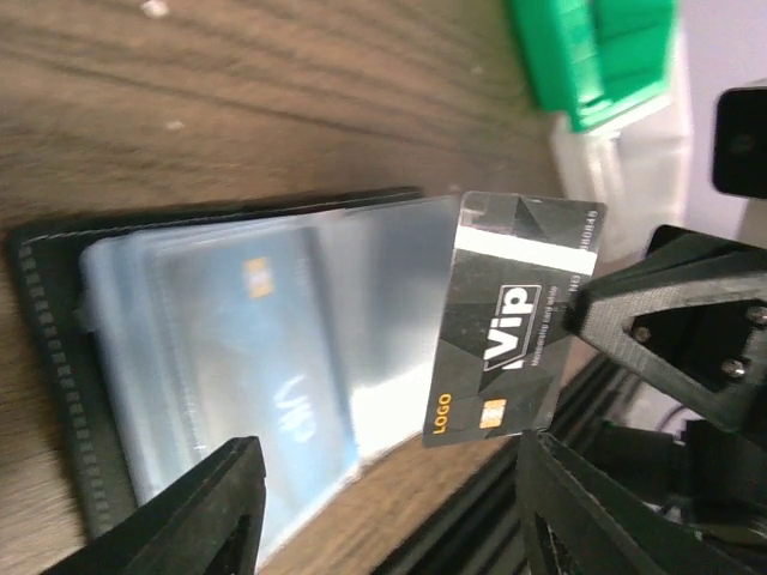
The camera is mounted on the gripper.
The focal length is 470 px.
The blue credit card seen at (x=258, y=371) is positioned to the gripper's left.
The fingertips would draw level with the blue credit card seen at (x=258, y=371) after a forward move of 4 centimeters.
